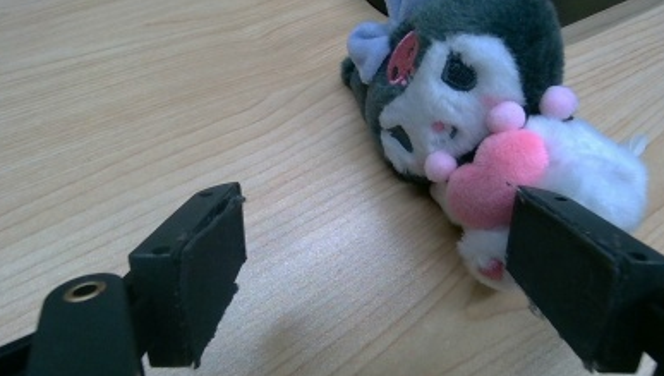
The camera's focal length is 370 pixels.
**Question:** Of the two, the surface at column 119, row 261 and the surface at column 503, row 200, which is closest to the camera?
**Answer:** Closer: the surface at column 503, row 200

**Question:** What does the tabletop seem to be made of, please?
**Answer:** Light wood or wood-look laminate

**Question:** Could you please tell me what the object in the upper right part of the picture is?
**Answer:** It is a plush toy with a dark hood, a white face and a pink heart.

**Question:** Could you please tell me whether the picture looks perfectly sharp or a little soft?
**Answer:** The picture looks a little soft and slightly grainy.

